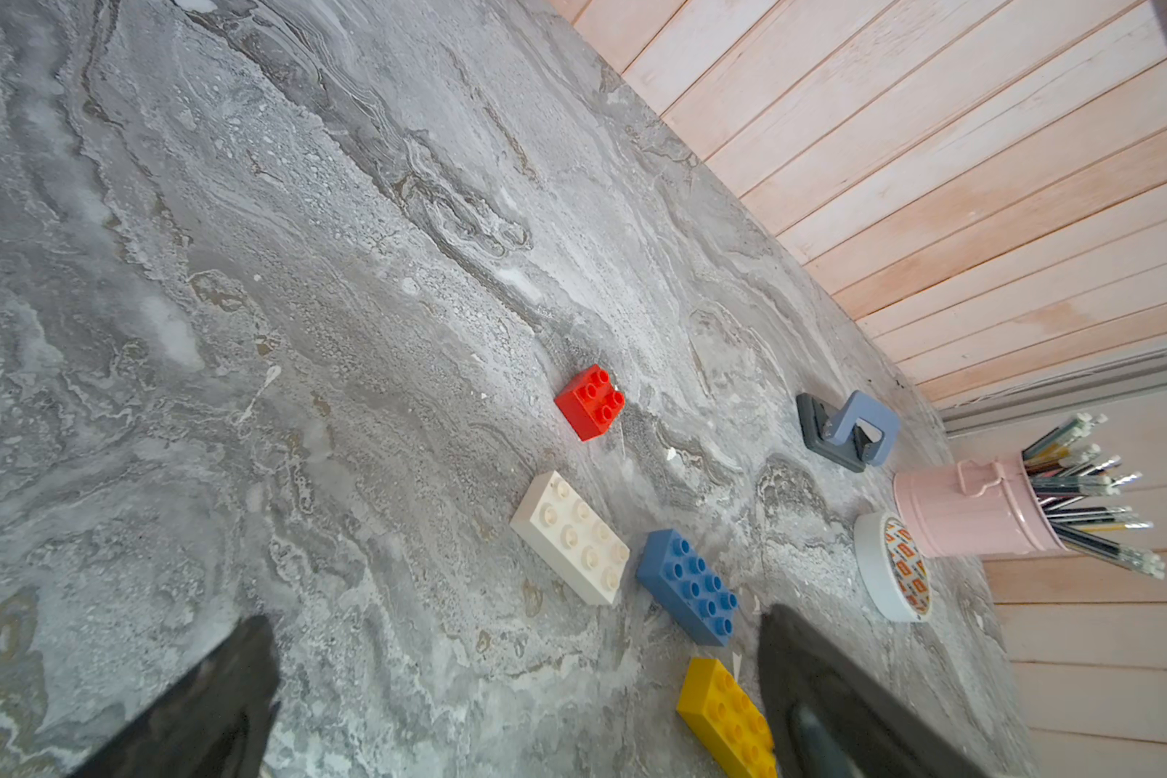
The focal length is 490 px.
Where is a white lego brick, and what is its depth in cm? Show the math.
Position in the image: (557, 525)
Edge pixels: (526, 491), (619, 585)
Apparent span = √((619 - 526)² + (585 - 491)²) = 132 px
Physical span ≈ 6.7 cm
Depth = focal length × physical span / apparent span = 490 × 6.7 / 132 = 24.9 cm
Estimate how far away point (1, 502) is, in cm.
15.5
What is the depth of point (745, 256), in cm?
54.4
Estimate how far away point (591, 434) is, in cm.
30.1
